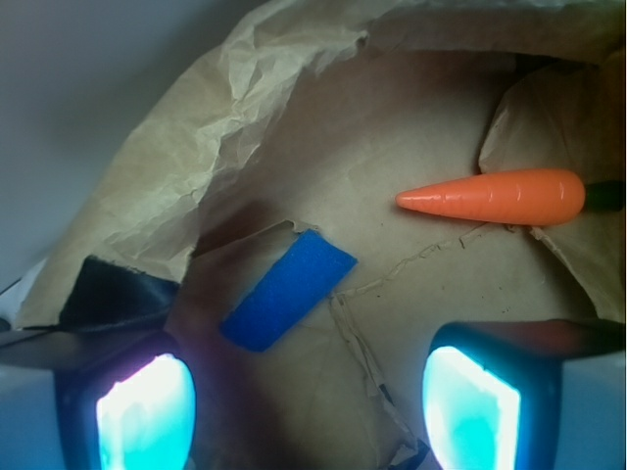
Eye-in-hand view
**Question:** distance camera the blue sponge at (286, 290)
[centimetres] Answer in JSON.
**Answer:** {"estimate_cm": 16}

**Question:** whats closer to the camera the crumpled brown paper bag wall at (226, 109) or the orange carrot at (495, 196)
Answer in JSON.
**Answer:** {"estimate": "crumpled brown paper bag wall"}

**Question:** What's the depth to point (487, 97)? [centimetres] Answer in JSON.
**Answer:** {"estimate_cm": 17}

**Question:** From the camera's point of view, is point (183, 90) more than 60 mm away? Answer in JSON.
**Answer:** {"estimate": true}

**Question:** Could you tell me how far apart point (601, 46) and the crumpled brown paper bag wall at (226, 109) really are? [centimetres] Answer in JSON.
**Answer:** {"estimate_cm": 14}

